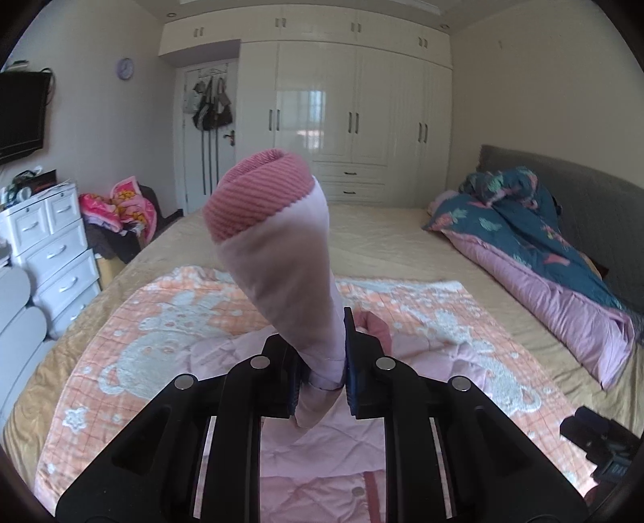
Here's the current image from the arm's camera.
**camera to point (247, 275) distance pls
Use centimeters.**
6.0 centimeters.

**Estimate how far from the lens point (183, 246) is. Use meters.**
Looks like 0.904 meters.

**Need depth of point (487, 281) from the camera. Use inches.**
Depth: 30.4 inches.

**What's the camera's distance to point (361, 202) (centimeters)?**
262.9 centimeters from the camera.

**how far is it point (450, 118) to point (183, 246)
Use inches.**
Around 115.2 inches, point to point.

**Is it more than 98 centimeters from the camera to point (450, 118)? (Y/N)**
Y

